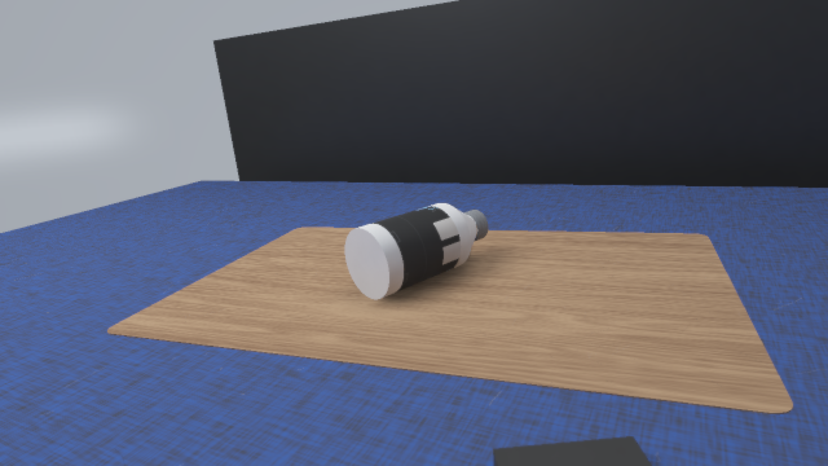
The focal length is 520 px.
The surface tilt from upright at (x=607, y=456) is 90°.
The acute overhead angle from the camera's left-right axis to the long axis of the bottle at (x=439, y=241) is 41°.
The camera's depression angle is 17°.
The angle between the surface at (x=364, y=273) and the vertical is 0°.
